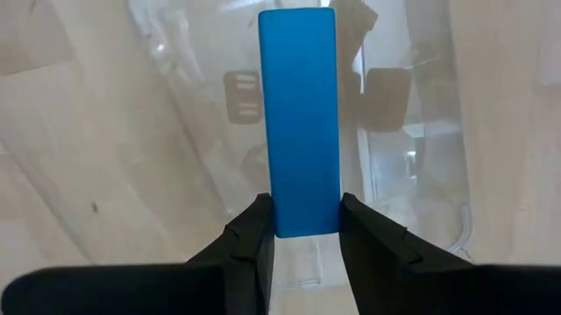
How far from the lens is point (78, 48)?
0.152 metres

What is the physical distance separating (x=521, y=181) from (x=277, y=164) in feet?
0.504

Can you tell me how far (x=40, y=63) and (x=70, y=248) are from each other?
13.1 centimetres

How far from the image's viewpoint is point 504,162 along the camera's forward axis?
0.517ft

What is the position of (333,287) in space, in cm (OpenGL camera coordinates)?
(3.6, -9.1, -20.0)

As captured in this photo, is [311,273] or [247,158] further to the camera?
[311,273]

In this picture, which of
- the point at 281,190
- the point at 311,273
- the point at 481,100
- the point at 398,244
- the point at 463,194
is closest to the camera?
the point at 398,244

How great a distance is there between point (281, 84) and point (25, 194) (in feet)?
0.679

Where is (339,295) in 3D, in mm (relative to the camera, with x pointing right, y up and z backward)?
(40, -98, -202)

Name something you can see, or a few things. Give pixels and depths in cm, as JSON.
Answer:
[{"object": "long blue block", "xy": [303, 118], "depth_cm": 9.2}]

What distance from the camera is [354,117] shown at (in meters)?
0.154

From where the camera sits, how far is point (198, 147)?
16.8cm

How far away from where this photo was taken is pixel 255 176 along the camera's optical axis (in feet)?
0.565

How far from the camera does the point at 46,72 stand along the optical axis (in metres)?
0.158

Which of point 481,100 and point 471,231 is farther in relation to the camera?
point 471,231

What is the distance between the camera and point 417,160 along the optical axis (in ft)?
0.527

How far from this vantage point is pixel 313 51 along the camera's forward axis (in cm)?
8.7

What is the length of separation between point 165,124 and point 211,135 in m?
0.028
